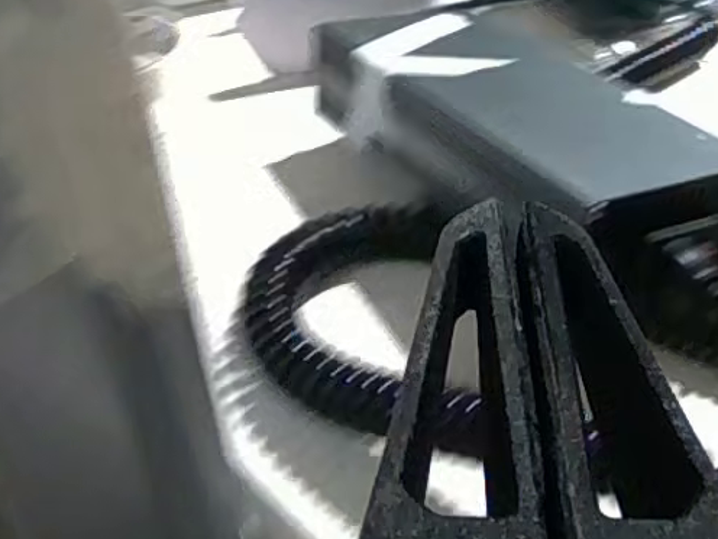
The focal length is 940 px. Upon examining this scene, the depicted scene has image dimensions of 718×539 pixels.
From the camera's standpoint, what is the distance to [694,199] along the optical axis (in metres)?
0.370

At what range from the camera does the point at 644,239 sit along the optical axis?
365 millimetres

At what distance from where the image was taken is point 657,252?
1.195ft

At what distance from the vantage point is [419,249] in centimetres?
42.8

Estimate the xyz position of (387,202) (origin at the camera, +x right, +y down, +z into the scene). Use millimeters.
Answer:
(15, -34, 466)

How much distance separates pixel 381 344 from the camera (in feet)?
1.291

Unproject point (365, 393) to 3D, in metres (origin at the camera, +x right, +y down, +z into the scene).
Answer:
(0.003, 0.045, 0.340)

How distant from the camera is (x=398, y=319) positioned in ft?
1.327

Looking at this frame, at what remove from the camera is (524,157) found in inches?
14.86

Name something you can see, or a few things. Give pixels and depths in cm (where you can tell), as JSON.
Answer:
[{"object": "table", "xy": [227, 160]}, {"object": "grey adapter", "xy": [531, 120], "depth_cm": 40.3}]

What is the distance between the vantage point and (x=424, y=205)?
44.7 cm
